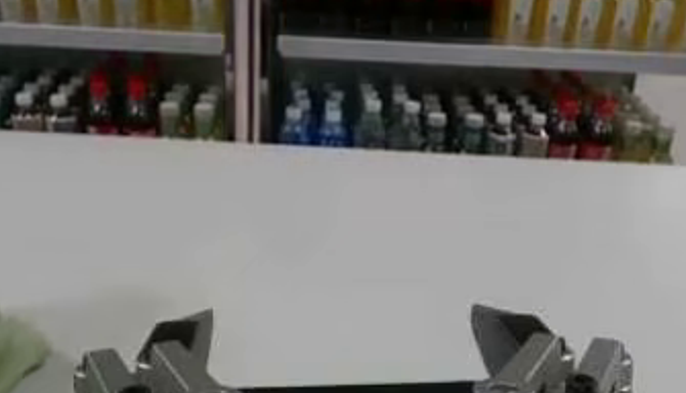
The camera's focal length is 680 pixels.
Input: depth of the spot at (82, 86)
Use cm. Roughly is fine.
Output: Approximately 147 cm.
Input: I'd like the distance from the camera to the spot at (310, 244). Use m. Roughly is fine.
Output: It's about 0.42 m away.
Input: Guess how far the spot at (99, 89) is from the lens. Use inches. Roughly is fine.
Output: The camera is 55 in from the spot at (99, 89).
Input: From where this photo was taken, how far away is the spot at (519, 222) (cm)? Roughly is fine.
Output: Depth: 47 cm.
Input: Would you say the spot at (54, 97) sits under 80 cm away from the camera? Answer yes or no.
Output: No
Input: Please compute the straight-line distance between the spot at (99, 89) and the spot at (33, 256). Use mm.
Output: Estimated: 1082 mm.
